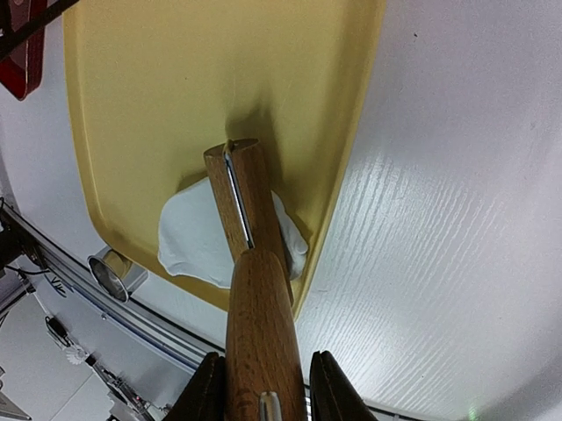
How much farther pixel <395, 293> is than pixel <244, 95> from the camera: 2.6 cm.
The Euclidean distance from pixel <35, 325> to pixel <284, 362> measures 175.5 cm.
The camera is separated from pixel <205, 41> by 14.1 cm.
